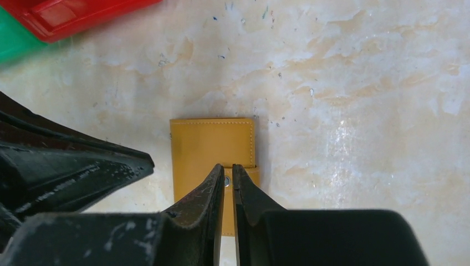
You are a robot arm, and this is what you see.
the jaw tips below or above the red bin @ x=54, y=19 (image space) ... below
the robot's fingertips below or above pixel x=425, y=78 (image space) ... below
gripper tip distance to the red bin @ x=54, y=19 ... 196 mm
